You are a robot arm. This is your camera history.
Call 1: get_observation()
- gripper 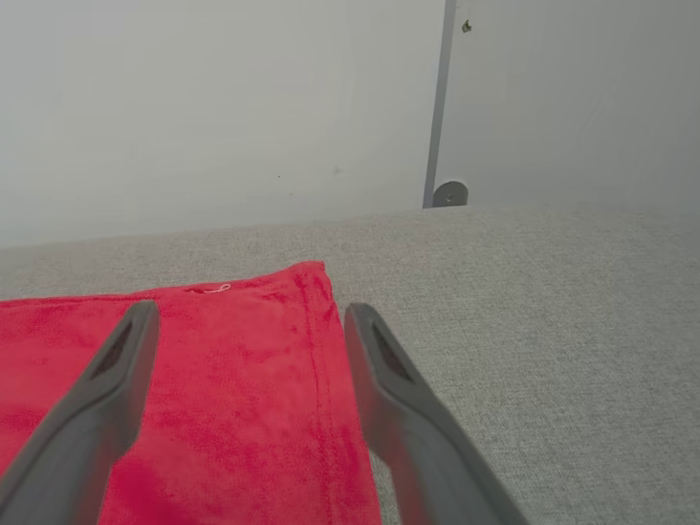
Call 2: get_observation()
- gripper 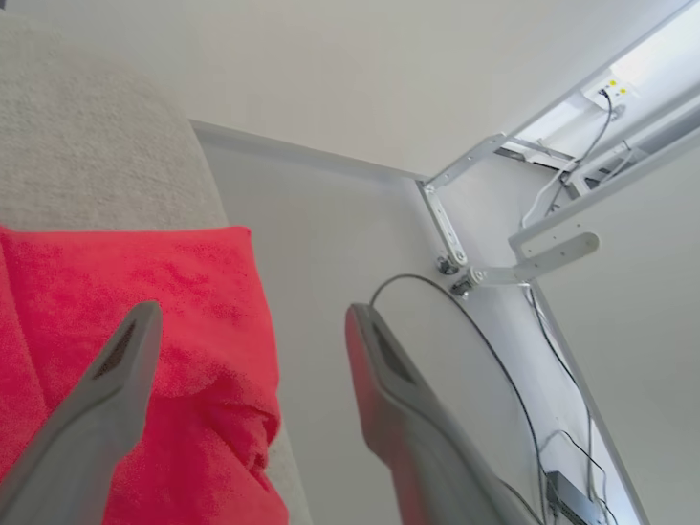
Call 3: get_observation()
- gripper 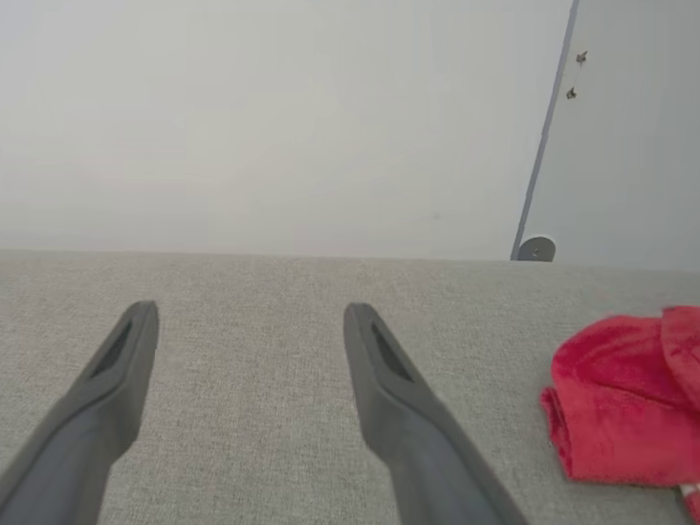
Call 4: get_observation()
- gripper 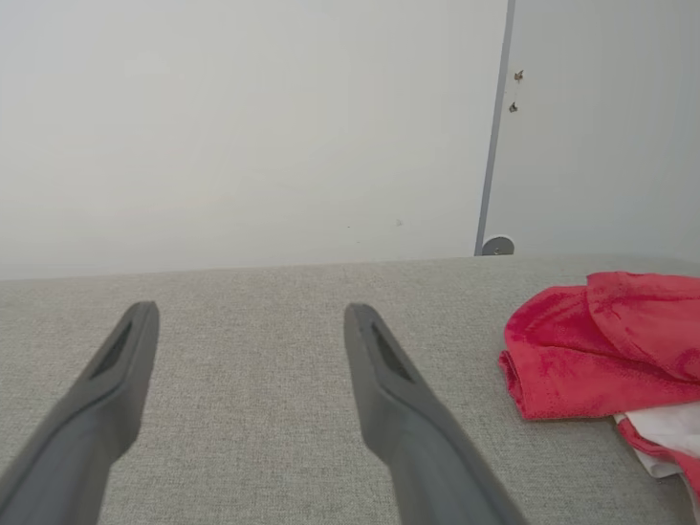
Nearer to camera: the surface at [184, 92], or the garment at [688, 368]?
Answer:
garment at [688, 368]
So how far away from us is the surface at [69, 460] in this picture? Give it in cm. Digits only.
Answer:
6.7
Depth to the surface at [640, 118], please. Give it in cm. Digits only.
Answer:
63.2
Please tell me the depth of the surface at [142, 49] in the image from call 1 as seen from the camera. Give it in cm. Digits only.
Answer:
42.5
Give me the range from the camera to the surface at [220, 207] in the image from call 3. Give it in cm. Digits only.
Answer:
58.7
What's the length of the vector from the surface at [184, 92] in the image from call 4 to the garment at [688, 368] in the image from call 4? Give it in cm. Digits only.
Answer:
51.5
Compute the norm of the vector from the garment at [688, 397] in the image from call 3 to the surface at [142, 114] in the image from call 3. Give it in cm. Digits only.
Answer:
53.0
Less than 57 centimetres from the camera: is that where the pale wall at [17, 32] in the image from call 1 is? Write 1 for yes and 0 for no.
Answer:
1
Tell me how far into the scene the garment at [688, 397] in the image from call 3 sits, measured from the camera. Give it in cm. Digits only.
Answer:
24.4
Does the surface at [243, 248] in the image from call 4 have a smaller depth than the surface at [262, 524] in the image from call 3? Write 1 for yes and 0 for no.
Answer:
0
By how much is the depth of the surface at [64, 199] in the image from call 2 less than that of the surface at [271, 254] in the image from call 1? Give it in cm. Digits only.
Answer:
10.1
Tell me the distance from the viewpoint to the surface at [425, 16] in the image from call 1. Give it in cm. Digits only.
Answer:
46.8
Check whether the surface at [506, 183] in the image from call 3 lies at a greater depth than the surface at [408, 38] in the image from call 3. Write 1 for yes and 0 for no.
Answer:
1
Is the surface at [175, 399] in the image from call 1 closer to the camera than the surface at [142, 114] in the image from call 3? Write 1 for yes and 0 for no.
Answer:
1
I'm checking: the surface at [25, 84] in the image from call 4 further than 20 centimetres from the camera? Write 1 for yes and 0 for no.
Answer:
1
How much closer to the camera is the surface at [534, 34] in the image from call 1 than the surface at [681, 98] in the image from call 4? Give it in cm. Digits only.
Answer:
11.8
